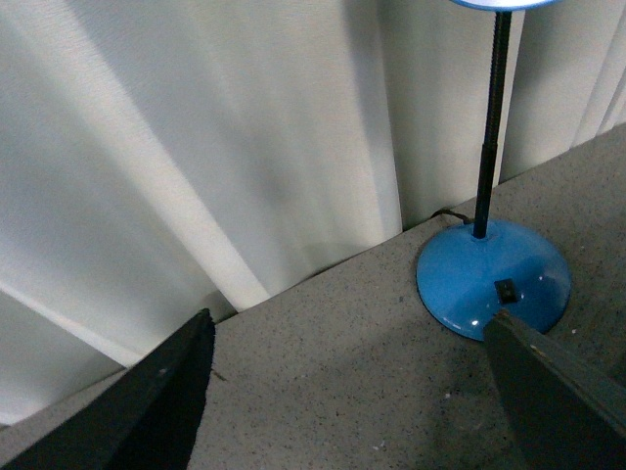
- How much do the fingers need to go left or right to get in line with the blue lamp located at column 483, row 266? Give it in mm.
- Roughly 155 millimetres right for the blue lamp located at column 483, row 266.
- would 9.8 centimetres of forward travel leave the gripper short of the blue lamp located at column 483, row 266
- yes
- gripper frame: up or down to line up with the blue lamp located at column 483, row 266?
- For pointing at the blue lamp located at column 483, row 266, the required vertical shift in the tool frame is down.
